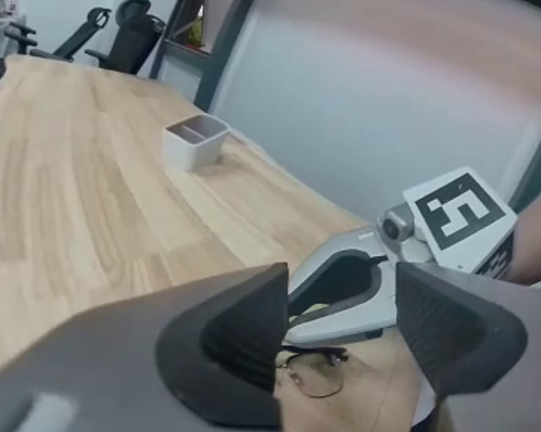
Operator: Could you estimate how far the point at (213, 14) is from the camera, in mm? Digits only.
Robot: 1412
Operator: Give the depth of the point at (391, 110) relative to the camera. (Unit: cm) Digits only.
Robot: 74.5
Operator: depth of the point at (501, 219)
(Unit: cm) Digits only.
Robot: 9.7
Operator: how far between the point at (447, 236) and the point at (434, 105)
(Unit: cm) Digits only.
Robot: 82.4
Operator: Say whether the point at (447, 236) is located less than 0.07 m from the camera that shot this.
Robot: no
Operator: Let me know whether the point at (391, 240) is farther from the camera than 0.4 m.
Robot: no
